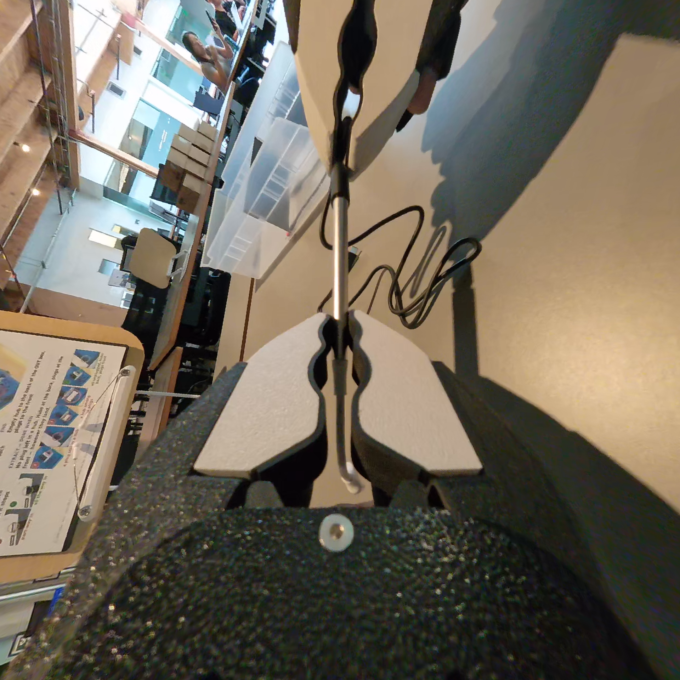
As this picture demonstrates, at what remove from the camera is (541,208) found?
0.168m

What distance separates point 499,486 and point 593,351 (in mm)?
115

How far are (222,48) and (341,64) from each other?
513.6 centimetres

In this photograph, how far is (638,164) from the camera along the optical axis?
0.449ft

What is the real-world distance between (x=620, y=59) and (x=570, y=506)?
0.232 metres

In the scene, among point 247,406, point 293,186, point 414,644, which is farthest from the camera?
point 293,186

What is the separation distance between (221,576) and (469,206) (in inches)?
9.44

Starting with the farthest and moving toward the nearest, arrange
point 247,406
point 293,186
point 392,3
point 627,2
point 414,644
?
point 293,186 > point 627,2 > point 392,3 > point 247,406 > point 414,644

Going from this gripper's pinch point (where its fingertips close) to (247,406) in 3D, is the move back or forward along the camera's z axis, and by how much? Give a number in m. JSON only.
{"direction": "back", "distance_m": 0.065}

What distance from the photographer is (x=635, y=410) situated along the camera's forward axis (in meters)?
0.118

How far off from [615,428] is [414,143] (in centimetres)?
27.9

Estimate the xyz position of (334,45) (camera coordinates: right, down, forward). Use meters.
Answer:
(-0.003, -0.143, 0.138)

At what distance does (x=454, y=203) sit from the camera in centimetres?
22.0

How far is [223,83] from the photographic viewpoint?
343.6cm

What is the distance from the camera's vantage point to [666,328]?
0.383 feet

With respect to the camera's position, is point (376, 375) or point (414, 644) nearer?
point (414, 644)

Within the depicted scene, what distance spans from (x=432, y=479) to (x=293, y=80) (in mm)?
584

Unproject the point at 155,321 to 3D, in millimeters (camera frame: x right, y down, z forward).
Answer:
(-1455, -144, 2252)

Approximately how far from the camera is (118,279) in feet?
13.557

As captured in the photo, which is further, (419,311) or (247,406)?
(419,311)

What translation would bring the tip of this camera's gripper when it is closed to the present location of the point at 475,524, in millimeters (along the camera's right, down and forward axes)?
(25, 44, -92)

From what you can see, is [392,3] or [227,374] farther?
[392,3]

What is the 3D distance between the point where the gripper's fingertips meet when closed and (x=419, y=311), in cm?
9.4

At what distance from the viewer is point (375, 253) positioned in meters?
0.283

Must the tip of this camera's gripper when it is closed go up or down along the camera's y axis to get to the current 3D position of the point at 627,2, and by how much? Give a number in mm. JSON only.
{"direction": "up", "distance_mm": 175}

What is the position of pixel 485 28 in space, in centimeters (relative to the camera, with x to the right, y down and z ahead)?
(12.1, -25.9, 23.7)

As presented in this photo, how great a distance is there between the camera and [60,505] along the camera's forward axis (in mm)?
385
